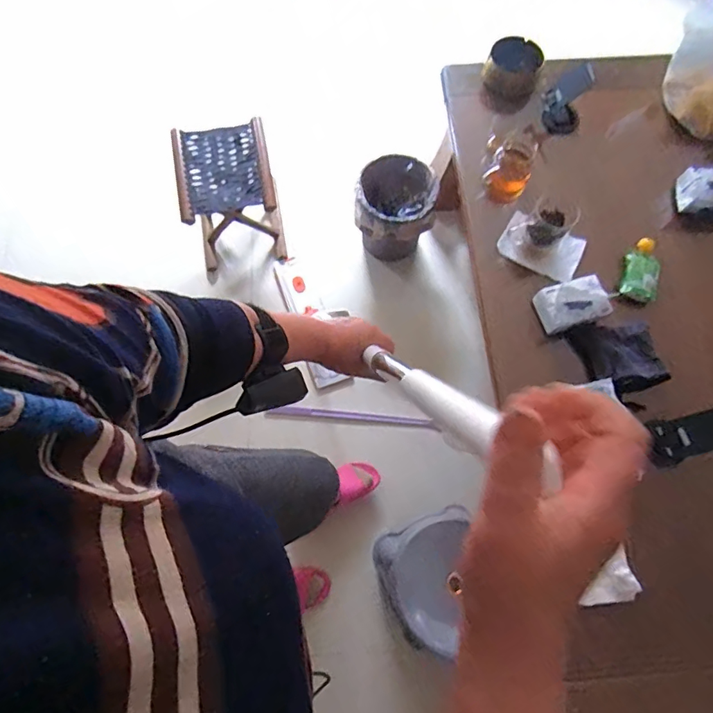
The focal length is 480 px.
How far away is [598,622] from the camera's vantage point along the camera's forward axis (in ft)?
3.824

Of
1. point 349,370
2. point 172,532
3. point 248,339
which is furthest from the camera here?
point 349,370

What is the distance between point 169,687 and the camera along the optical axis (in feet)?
0.582

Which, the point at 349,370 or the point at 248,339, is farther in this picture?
the point at 349,370

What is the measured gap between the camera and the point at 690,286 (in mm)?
1464

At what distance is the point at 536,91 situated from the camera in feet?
4.029

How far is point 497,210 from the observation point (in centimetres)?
112.3

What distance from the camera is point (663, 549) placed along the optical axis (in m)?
1.152

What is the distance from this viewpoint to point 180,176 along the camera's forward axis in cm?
136.2

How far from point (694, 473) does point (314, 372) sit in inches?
40.21

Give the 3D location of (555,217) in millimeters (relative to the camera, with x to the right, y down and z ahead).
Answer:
(413, -288, 997)

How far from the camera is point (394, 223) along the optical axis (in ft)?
4.426

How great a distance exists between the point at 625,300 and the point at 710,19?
739mm

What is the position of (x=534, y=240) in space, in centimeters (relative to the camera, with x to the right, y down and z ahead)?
(38.5, -25.0, 103.8)

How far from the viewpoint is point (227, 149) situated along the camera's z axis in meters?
1.405

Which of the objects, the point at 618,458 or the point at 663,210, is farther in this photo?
the point at 663,210

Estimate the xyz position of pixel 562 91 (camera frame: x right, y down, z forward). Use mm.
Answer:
(483, -621, 1128)

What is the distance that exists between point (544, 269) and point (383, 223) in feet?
1.642

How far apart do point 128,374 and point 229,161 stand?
1.284 m

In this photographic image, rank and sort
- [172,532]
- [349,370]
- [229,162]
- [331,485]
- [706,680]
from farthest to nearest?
1. [229,162]
2. [706,680]
3. [331,485]
4. [349,370]
5. [172,532]

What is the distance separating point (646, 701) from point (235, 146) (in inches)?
66.29

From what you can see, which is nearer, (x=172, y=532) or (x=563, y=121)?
(x=172, y=532)

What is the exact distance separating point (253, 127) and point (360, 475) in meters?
1.054
